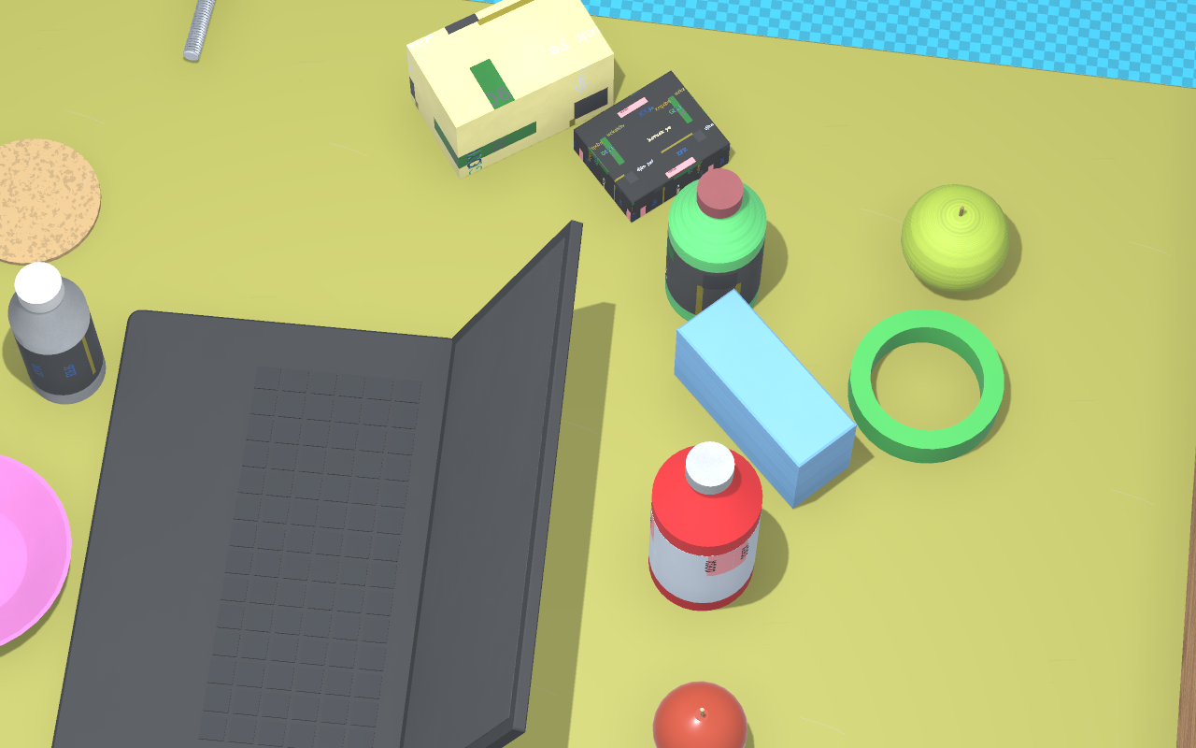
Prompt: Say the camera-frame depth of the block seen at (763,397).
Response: Somewhere near 2.09 metres.

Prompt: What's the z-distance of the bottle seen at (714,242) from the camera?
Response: Around 2.10 metres.

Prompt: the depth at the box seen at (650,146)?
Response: 2.22 metres or so.

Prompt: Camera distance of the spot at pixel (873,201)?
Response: 2.24 metres from the camera.

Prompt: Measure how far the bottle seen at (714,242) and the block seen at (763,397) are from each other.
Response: They're about 0.11 metres apart.

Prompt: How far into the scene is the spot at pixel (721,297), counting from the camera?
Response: Depth: 2.13 metres.

